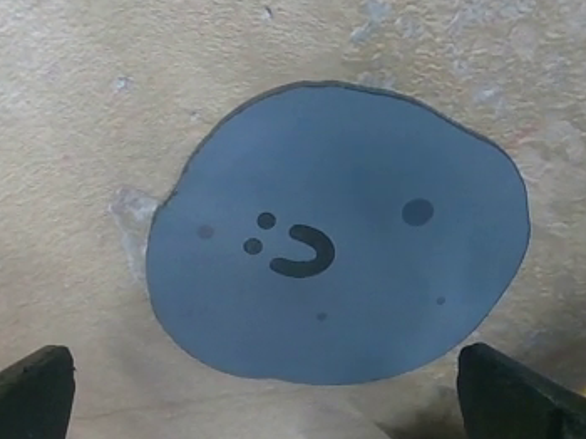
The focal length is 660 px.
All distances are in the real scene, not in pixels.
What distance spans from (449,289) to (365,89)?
0.056 meters

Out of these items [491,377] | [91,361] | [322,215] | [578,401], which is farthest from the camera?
[91,361]

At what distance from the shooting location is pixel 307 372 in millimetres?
176

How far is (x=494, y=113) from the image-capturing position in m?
0.140

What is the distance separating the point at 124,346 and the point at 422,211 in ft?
0.274

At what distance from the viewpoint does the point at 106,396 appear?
17.9 centimetres

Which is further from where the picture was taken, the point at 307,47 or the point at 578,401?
the point at 307,47

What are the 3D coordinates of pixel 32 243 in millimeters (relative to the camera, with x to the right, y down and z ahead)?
(-61, 6, 152)

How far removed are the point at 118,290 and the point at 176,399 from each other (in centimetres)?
4.0

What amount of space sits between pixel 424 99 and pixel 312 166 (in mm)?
27

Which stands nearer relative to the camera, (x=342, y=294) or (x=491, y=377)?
(x=491, y=377)

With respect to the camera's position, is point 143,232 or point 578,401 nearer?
point 578,401

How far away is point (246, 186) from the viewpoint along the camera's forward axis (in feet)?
0.476

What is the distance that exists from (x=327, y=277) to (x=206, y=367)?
44mm

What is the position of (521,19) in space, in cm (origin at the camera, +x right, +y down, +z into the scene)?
(4.3, -3.8, 13.0)

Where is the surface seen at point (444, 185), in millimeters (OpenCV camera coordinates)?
(33, -7, 147)

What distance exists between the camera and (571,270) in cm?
16.1

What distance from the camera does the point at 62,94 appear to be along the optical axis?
5.28 inches

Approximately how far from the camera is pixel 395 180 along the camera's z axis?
0.146 metres

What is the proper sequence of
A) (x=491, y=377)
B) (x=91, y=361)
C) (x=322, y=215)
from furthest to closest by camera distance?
(x=91, y=361) → (x=322, y=215) → (x=491, y=377)

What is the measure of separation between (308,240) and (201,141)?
34 mm

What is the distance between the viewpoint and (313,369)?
6.90 inches

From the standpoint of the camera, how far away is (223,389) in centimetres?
17.9
